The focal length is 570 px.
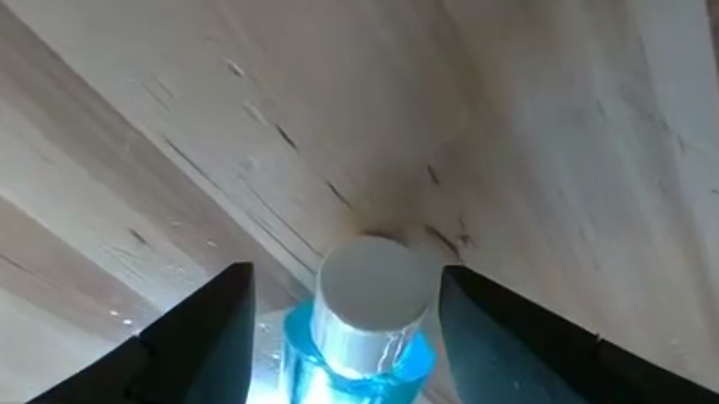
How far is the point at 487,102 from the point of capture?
84 mm

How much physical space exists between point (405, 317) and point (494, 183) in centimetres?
2.7

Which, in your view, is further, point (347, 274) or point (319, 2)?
point (347, 274)

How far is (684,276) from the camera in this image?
0.385ft

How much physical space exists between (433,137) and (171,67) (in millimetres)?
40

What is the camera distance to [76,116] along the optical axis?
0.085 m

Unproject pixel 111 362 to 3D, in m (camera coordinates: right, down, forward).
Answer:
(-0.030, 0.019, 0.065)

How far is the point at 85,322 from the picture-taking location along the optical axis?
0.139 metres

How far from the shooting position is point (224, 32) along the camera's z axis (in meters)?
0.074

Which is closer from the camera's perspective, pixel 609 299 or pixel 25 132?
pixel 25 132

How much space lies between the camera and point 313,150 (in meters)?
0.091

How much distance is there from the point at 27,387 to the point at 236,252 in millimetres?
114

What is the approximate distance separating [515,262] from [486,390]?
3.3 centimetres

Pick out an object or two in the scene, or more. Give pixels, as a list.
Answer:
- blue bottle (355,353)

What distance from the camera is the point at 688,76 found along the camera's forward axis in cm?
8.0

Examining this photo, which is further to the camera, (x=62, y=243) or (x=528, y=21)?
(x=62, y=243)

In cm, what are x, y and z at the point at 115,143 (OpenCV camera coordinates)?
(-4.0, -1.0, 9.0)

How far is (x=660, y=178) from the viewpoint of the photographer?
0.315 ft
